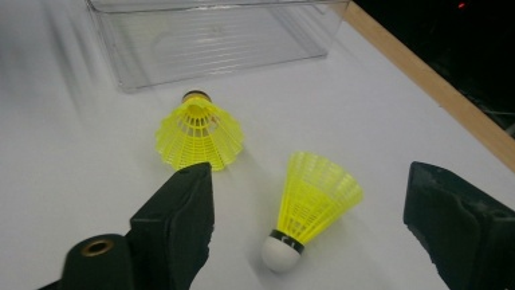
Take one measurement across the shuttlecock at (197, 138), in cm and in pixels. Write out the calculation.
Actual size ≈ 5.9 cm
Edges: (171, 115), (227, 164)
Apparent size = √((227 − 171)² + (164 − 115)²) = 74 px
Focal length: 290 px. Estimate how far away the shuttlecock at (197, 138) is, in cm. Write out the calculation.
Distance = focal length × actual size ÷ apparent size = 290 × 5.9 ÷ 74 = 23.1 cm
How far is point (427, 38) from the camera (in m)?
1.655
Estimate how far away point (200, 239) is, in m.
0.083
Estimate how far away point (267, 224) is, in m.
0.229
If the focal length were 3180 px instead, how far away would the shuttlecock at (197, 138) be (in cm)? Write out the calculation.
Distance = focal length × actual size ÷ apparent size = 3180 × 5.9 ÷ 74 = 253.5 cm
